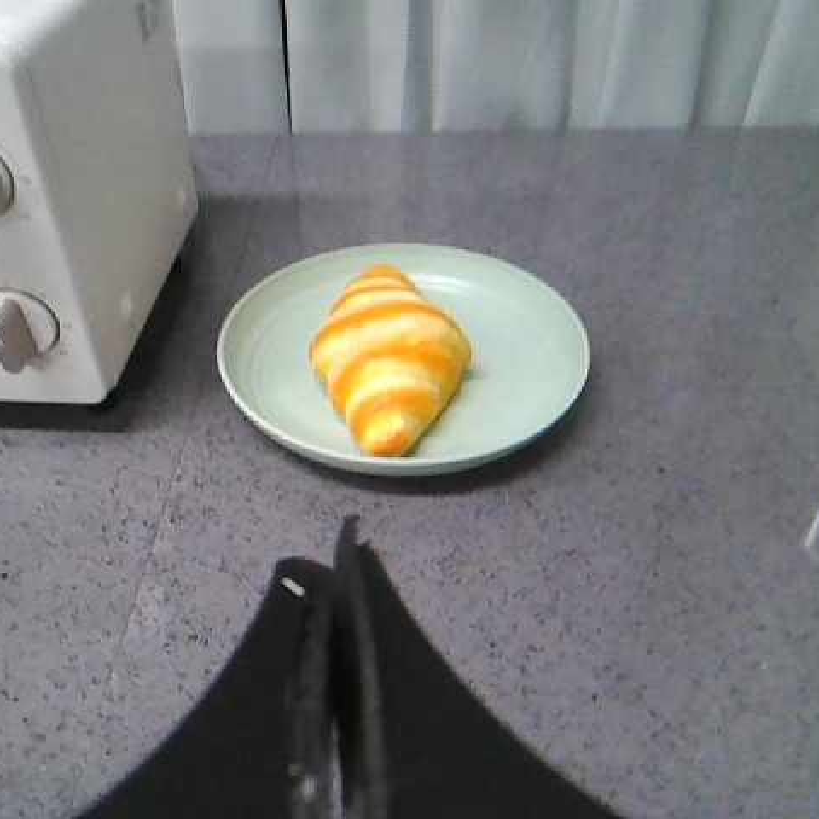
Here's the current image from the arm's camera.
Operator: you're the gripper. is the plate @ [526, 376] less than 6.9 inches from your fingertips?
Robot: Nope.
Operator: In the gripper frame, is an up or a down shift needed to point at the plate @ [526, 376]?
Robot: Down.
